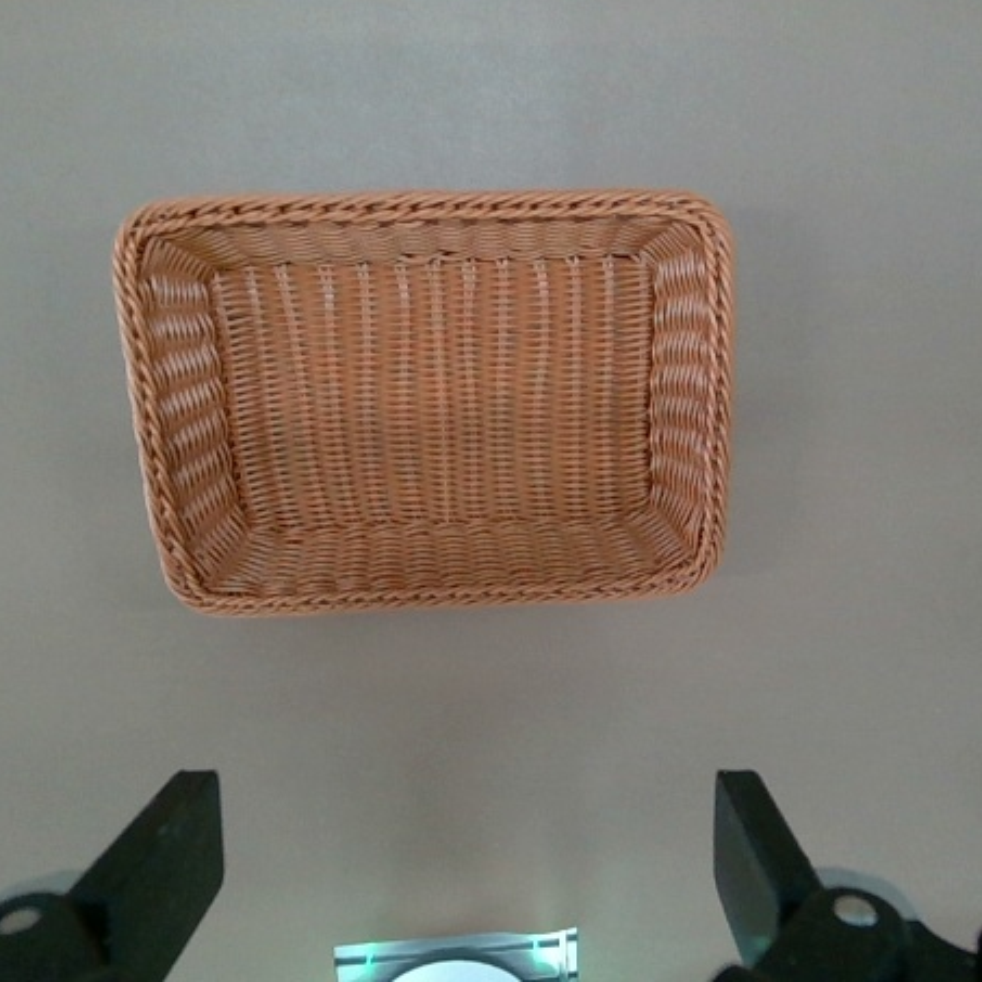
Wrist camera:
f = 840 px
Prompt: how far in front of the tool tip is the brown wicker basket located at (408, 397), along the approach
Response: In the gripper's forward direction, the gap from the tips to the brown wicker basket located at (408, 397) measures 38.3 cm.

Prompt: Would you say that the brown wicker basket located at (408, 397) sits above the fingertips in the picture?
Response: Yes.

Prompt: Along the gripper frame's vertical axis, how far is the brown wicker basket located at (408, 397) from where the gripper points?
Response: The up/down offset of the brown wicker basket located at (408, 397) from the tool axis, in the gripper frame, is 7.6 cm up.

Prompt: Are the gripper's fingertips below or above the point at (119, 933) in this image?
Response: In the image, the gripper's fingertips are above the point at (119, 933).

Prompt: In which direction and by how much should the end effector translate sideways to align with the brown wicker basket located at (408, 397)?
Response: The TCP must translate sideways to align with the brown wicker basket located at (408, 397), by 6.4 cm to the left.

